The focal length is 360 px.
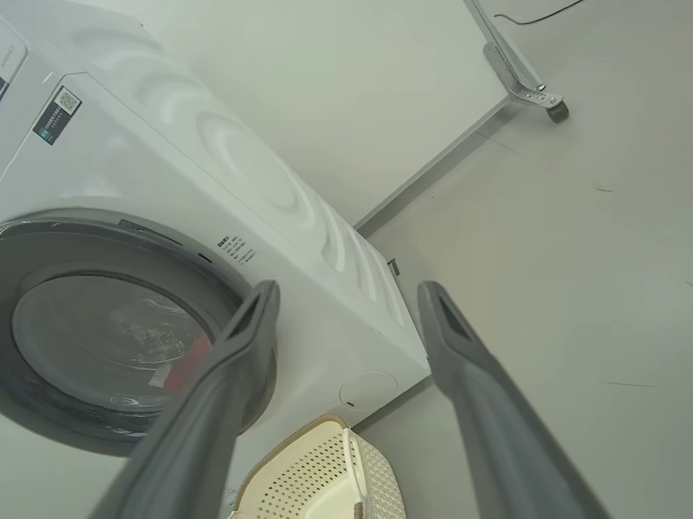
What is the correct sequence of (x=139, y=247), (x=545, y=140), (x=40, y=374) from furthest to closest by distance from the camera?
(x=545, y=140)
(x=40, y=374)
(x=139, y=247)

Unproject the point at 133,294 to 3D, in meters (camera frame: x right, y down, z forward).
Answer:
(-0.313, 0.050, 0.509)

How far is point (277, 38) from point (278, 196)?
455mm

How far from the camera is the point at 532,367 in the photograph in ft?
1.807

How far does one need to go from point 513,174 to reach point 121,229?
848mm

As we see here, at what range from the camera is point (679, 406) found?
40.0cm

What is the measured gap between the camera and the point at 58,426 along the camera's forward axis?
21.35 inches

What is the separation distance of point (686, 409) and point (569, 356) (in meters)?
0.147

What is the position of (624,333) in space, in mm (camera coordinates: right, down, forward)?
(386, 103, 494)

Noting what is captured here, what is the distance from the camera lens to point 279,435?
64.9 centimetres

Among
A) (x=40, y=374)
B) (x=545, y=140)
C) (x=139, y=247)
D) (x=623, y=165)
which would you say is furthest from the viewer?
(x=545, y=140)

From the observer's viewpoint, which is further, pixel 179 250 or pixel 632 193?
pixel 632 193

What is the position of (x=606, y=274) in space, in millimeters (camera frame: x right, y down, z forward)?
(410, 25, 572)

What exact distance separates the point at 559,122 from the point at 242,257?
2.808ft

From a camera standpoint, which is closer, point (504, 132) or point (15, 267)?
point (15, 267)

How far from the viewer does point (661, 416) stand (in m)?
0.406

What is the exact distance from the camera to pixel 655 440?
15.51 inches

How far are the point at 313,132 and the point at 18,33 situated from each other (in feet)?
2.232

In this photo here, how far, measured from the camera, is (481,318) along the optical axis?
0.678m

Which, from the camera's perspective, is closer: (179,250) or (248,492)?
(179,250)

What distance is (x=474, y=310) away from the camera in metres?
0.703

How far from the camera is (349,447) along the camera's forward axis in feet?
1.587

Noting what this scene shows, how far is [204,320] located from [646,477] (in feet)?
1.832
